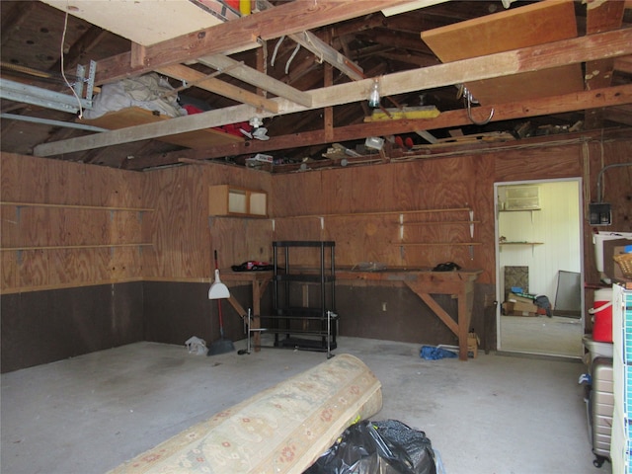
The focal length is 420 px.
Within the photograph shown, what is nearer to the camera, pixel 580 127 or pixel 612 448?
pixel 612 448

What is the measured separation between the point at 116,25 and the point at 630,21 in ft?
11.1

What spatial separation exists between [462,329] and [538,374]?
92cm

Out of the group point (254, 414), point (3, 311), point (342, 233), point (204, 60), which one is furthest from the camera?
point (342, 233)

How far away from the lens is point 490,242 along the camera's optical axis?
5.42 metres

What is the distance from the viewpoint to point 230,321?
6121 mm

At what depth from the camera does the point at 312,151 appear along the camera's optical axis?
6.99 m

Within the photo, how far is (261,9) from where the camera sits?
2424mm

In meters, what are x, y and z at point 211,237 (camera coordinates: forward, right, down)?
(5.91, -1.47, 0.01)

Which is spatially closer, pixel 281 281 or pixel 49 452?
pixel 49 452

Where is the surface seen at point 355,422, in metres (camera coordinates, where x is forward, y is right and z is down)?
(2.66, 0.25, 1.18)

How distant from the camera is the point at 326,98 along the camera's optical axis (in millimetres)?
3385

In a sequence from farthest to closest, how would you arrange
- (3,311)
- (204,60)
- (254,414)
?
(3,311) → (204,60) → (254,414)

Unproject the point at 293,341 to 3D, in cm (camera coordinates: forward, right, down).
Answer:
(572, -30, 142)

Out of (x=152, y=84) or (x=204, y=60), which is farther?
(x=152, y=84)

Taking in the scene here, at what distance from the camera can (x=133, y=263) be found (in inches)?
247

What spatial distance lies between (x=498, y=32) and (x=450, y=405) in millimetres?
2916

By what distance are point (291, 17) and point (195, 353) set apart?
14.9ft

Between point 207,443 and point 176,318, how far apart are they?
447cm

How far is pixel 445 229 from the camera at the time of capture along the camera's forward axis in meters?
5.71

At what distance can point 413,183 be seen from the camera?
5945mm

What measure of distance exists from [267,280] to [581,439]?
4073 mm

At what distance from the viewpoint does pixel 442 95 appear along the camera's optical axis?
5.49 m
